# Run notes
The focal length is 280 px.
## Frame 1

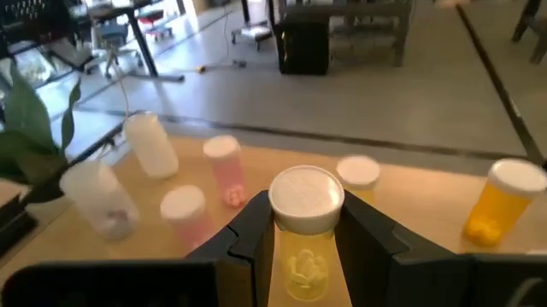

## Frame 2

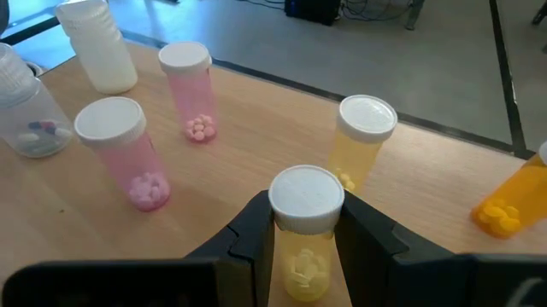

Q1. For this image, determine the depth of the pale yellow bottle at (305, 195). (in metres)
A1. 0.09 metres

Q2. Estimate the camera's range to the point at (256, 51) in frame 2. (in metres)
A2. 2.14 metres

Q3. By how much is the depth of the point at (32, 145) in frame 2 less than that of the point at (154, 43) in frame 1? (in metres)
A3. 3.77 metres

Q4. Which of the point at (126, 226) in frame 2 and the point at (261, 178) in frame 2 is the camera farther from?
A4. the point at (261, 178) in frame 2

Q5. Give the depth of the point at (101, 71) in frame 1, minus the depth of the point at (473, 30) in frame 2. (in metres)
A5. 0.71 metres

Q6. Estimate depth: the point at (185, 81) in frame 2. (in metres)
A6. 0.15 metres

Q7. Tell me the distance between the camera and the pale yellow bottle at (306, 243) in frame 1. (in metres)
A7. 0.09 metres

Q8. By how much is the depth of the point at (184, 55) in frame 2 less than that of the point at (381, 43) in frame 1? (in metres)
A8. 2.98 metres

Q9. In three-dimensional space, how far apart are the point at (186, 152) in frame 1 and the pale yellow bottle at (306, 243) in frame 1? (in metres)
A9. 0.25 metres

